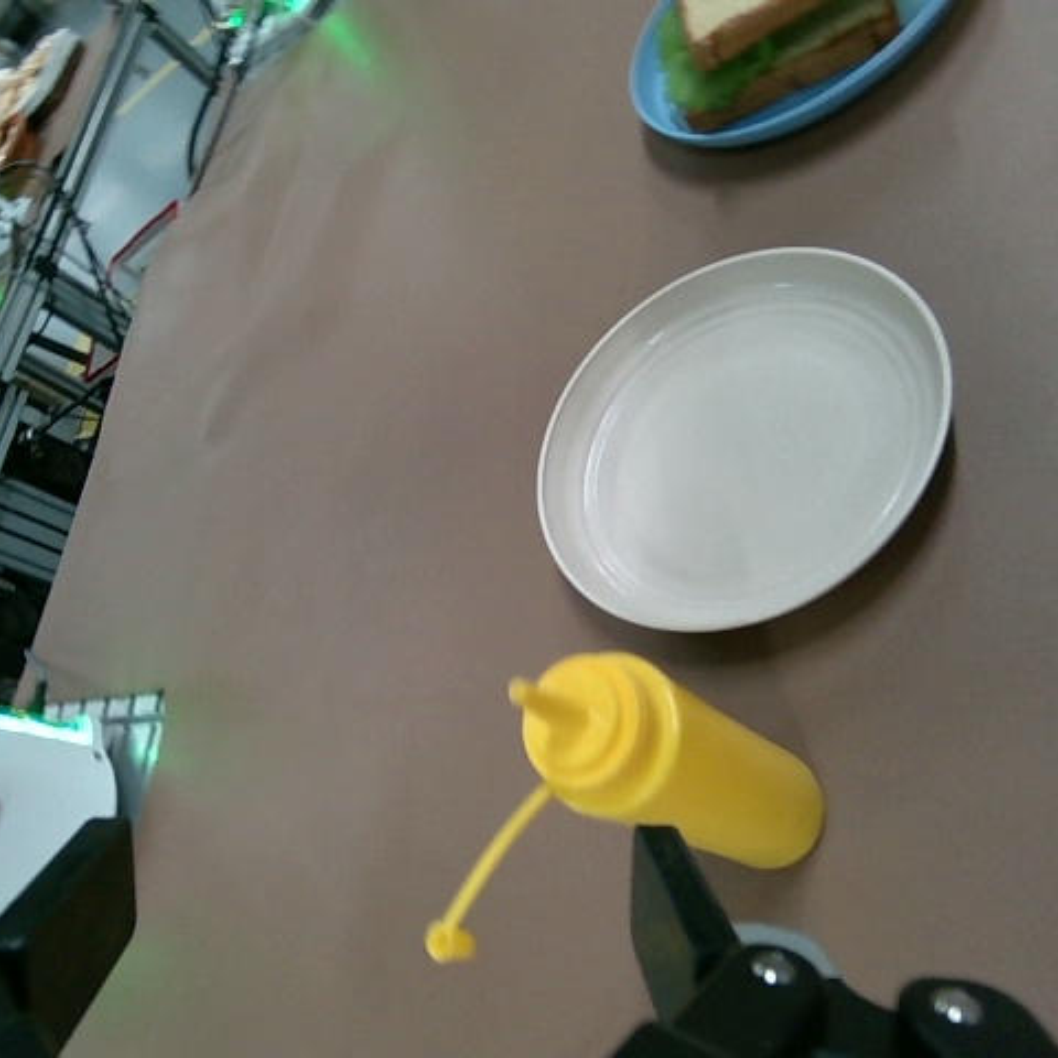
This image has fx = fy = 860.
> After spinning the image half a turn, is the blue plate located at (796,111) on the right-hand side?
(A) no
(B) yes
A
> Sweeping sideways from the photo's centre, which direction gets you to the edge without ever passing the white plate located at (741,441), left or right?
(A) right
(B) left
B
